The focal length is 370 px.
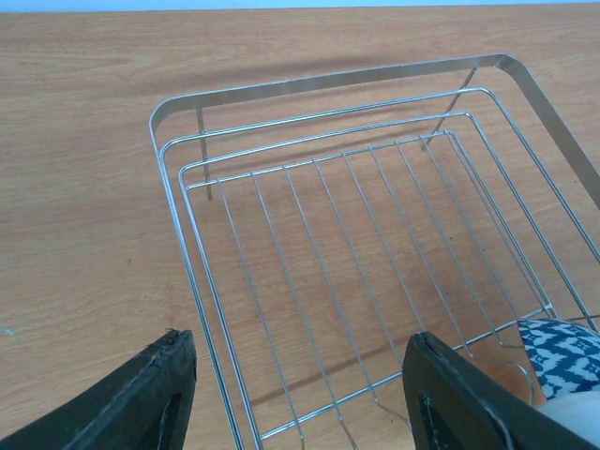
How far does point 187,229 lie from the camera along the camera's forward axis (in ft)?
1.01

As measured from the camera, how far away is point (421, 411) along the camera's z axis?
0.08 metres

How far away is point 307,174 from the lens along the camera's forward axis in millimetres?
354

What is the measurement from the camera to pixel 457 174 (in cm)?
39.1

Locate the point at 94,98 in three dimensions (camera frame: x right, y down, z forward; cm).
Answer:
(-18.7, -11.4, 33.6)

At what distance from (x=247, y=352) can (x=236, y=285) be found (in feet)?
0.17

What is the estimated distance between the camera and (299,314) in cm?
30.2

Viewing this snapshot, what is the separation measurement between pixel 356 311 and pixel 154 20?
0.36 meters

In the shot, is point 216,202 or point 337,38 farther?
point 337,38

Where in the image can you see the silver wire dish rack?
(328, 80)

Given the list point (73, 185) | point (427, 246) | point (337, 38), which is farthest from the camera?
point (337, 38)

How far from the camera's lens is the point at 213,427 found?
259mm

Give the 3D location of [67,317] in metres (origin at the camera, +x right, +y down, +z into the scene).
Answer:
(-0.168, 0.070, 0.266)

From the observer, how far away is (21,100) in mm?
321

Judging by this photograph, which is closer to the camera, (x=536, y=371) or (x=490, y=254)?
(x=536, y=371)

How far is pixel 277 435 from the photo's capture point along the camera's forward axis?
0.873 ft

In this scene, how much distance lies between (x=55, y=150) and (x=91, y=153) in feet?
0.09

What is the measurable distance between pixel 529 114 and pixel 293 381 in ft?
1.39
